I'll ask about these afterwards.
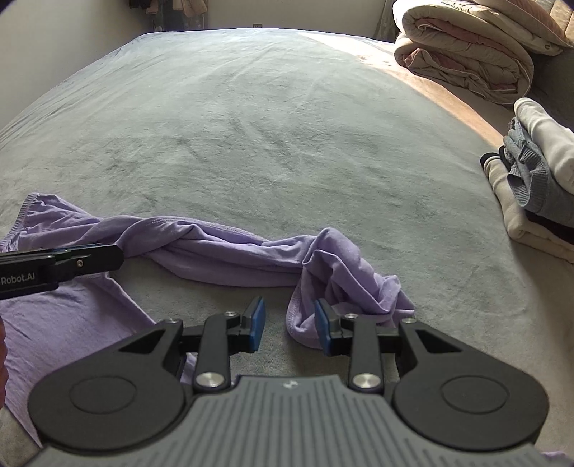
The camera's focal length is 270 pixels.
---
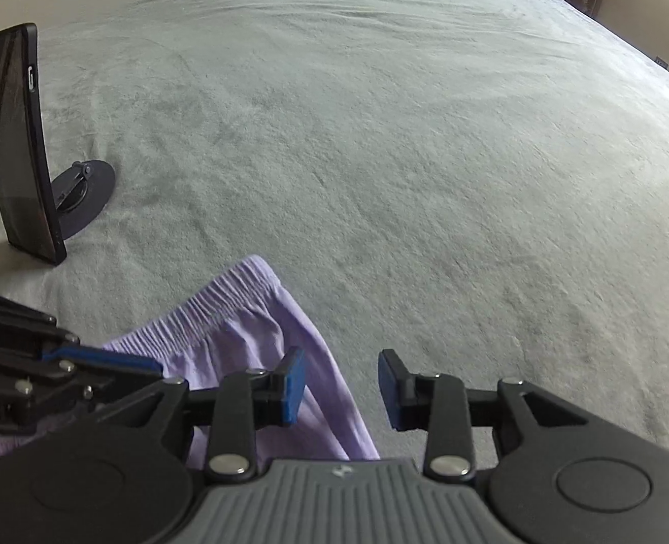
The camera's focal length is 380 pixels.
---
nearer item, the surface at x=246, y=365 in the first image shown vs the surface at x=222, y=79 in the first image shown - the surface at x=246, y=365 in the first image shown
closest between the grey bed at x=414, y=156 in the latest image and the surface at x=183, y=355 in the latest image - the surface at x=183, y=355 in the latest image
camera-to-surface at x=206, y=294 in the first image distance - 20.9 cm
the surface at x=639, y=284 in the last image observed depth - 22.2 cm
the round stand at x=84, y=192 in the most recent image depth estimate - 25.2 cm
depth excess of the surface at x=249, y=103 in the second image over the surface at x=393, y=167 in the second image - 4.7 cm
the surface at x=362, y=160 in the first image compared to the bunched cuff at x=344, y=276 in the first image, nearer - the bunched cuff at x=344, y=276 in the first image
